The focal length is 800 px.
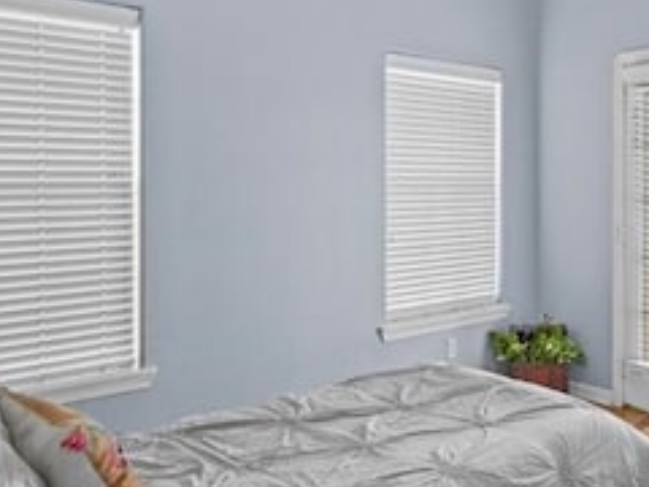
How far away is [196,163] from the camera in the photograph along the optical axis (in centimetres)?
377

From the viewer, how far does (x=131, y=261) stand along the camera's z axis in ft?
12.1

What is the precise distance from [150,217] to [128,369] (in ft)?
2.05

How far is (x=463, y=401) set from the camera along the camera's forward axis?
2.72m

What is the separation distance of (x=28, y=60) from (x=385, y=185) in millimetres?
1779

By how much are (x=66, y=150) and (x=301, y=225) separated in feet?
3.63

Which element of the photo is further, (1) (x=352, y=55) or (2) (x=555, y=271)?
(2) (x=555, y=271)

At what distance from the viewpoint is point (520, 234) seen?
16.4ft

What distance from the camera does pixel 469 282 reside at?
15.7 feet

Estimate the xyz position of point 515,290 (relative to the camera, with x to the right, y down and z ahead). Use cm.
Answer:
(121, 30, 499)

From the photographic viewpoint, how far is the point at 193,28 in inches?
146

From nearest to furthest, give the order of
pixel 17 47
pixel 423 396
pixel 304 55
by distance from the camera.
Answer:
1. pixel 423 396
2. pixel 17 47
3. pixel 304 55

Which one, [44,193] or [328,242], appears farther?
[328,242]

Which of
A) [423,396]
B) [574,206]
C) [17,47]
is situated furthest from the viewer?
[574,206]

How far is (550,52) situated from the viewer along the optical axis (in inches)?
192

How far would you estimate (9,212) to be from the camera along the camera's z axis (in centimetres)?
341

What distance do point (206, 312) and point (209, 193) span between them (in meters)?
0.53

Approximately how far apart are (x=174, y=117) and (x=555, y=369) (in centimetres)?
256

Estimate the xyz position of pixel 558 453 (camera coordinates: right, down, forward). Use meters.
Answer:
(0.67, 0.60, 2.27)

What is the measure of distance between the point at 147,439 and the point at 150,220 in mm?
1284

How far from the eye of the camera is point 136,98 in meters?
3.62

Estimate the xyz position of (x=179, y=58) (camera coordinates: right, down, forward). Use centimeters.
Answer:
(-60, -82, 368)

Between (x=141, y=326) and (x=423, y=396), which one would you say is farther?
(x=141, y=326)
